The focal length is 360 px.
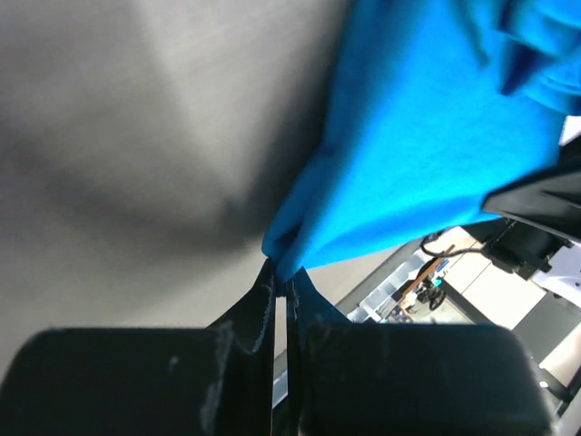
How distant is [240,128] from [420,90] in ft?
0.225

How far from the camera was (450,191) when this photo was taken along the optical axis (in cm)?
20.0

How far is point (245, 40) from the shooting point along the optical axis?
0.247ft

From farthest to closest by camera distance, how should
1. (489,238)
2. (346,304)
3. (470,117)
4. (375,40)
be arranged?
1. (489,238)
2. (346,304)
3. (470,117)
4. (375,40)

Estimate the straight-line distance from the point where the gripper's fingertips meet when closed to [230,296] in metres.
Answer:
0.039

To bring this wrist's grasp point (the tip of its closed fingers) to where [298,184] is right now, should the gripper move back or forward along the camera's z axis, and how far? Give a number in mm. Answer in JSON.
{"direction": "back", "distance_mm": 22}

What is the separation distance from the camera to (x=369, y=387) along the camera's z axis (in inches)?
1.21

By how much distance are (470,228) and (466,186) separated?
1.269 ft

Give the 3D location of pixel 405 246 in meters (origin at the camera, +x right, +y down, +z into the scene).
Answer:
(0.157, 0.037, 0.489)

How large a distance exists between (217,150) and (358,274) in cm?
32.3

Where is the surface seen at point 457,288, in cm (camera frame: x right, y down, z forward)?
(186.1, 76.8, 398.2)

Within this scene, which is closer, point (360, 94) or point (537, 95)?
point (360, 94)

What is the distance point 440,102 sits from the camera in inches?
5.36

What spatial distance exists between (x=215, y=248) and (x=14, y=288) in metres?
0.061

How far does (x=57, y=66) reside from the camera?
0.054 meters

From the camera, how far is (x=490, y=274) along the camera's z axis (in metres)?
3.912

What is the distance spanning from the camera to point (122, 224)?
0.087 meters

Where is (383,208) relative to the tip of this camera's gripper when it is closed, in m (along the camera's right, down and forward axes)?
(0.047, -0.024, 0.019)

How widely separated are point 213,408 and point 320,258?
5.29 inches

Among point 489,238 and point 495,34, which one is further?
point 489,238

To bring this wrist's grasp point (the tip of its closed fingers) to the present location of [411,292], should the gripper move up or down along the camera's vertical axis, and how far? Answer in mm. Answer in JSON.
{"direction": "down", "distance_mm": 574}

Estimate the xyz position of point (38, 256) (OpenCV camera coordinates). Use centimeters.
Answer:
(-5.5, 0.8, 7.6)

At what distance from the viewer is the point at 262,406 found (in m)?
0.065

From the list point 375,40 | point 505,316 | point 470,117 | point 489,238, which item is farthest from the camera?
point 505,316

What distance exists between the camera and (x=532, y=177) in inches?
9.39
